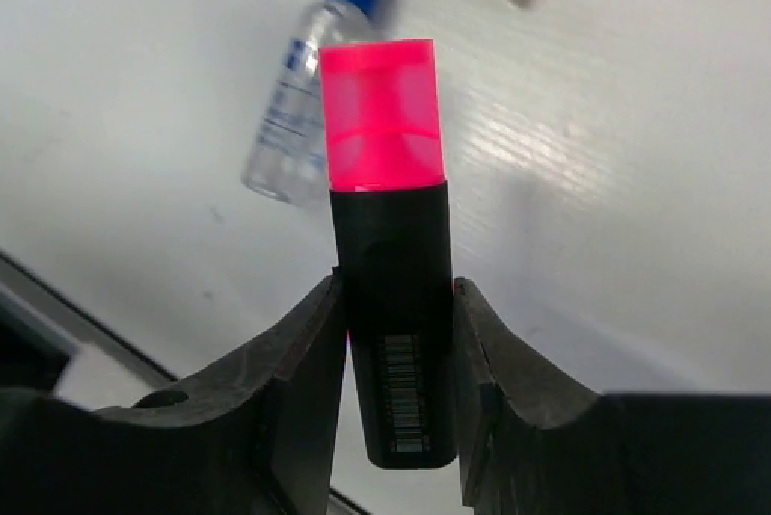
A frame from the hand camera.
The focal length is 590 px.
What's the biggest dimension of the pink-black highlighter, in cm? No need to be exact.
10 cm
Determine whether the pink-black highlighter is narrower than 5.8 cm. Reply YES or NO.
YES
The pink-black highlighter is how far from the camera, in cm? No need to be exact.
13 cm
